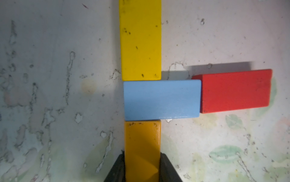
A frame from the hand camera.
**Question:** Up or down in the image to point at the red block located at (235, 90)?
(A) down (B) up
**Answer:** B

**Question:** State the distance between the gripper fingertips and the amber long block located at (142, 137).
(A) 0.028 meters (B) 0.069 meters (C) 0.017 meters (D) 0.044 meters
**Answer:** A

**Question:** Sideways distance, fingertips to the red block located at (235, 90)?
(A) 0.074 meters to the right (B) 0.074 meters to the left
**Answer:** A

**Question:** How far forward must the end effector still travel before its fingertips draw even with the red block located at (235, 90)?
**Answer:** 0.011 meters

